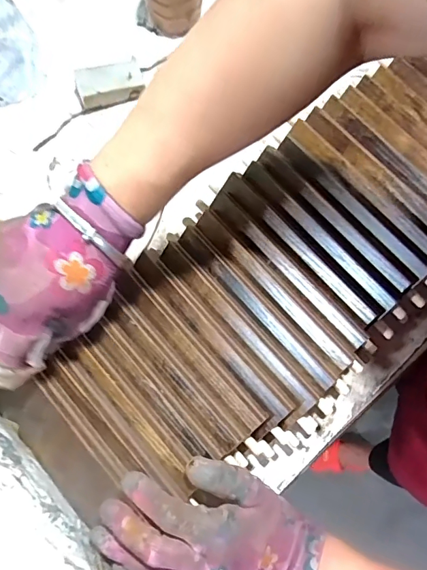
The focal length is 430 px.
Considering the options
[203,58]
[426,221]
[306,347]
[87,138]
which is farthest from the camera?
[87,138]

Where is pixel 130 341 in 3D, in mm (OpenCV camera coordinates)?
(-68, 49, 356)

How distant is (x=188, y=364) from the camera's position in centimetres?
34.7

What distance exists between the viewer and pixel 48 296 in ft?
0.945

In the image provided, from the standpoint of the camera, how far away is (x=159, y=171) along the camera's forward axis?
0.947 ft

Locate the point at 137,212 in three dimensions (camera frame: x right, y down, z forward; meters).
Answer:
(-0.049, -0.044, 0.297)

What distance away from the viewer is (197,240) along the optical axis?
1.276 ft

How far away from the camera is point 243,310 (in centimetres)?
36.3

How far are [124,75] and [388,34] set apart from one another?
0.331 meters

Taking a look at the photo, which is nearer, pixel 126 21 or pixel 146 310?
pixel 146 310

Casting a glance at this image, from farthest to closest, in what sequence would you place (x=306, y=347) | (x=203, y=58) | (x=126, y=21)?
1. (x=126, y=21)
2. (x=306, y=347)
3. (x=203, y=58)

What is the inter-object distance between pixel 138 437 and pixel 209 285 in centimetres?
13.7

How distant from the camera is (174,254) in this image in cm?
38.5

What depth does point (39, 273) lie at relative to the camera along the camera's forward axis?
0.941 ft

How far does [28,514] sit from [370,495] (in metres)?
1.167

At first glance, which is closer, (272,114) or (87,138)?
(272,114)

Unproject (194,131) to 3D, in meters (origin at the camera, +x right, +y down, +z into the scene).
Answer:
(-0.011, -0.091, 0.282)

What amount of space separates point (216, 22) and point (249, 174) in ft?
0.549

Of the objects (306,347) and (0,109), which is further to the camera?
(0,109)

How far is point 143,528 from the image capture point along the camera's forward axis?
281mm

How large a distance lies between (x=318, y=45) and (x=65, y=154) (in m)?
0.312

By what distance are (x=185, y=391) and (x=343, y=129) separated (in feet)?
0.962

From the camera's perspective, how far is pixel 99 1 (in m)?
0.582
